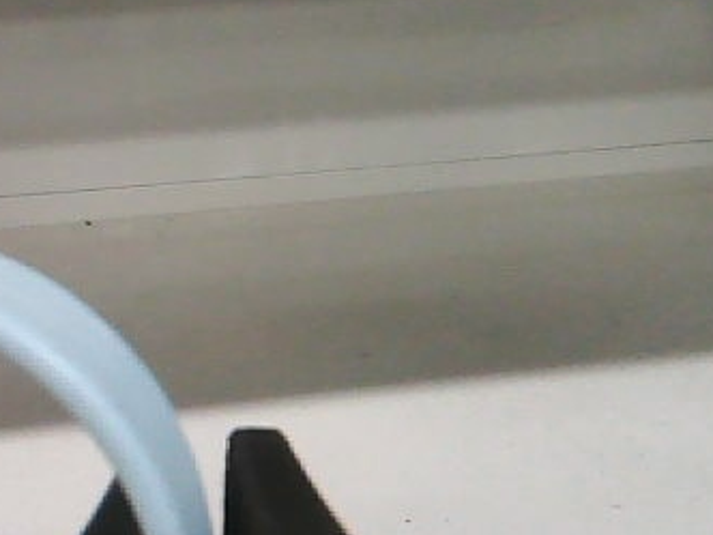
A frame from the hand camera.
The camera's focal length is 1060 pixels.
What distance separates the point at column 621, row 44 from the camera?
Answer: 66.3 cm
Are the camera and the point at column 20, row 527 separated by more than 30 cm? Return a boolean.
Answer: True
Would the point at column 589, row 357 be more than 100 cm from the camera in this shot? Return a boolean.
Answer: False
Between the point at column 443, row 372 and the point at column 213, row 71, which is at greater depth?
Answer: The point at column 213, row 71
